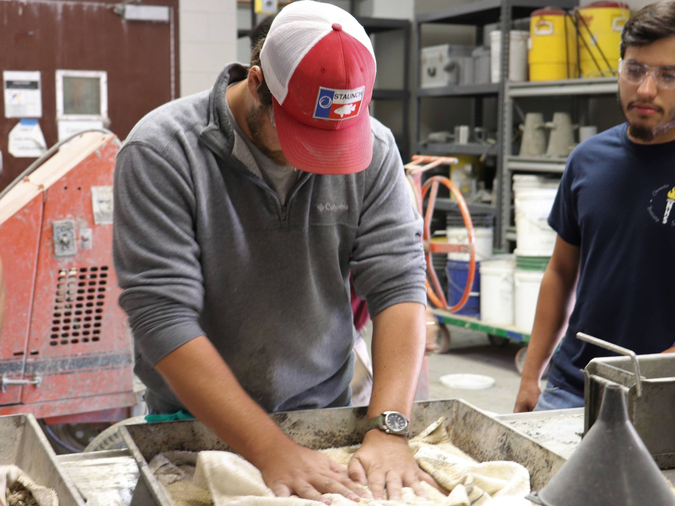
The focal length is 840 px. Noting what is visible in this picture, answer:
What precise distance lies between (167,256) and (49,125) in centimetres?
471

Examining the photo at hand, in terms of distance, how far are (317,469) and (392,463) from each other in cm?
14

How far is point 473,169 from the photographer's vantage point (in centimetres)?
654

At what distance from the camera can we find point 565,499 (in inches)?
33.6

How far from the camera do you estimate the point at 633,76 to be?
6.98ft

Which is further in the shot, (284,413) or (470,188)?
(470,188)

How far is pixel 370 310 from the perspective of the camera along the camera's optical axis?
1.74 metres

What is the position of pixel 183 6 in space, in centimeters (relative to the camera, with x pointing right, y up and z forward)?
(-110, 177, 605)

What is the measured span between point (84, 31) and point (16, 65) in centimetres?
51

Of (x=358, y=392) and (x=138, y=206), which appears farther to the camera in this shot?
(x=358, y=392)

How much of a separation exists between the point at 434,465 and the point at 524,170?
4765 mm

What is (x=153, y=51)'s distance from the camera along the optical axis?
19.7 ft

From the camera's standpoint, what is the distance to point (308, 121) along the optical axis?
4.75 feet

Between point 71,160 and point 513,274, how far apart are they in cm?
298

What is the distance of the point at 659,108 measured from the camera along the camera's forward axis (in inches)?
81.5

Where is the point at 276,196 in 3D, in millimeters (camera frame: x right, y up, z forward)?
(-115, 106, 1573)

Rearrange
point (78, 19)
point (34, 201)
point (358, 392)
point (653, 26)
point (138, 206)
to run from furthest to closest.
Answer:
point (78, 19) > point (34, 201) > point (358, 392) > point (653, 26) > point (138, 206)

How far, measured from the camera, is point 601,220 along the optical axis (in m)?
2.15

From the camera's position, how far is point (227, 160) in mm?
1547

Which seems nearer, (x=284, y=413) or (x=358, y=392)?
(x=284, y=413)

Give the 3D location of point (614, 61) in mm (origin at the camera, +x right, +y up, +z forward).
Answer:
(1743, 1208, 5238)

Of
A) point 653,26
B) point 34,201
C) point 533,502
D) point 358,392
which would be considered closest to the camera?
point 533,502

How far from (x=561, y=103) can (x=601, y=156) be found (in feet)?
14.5
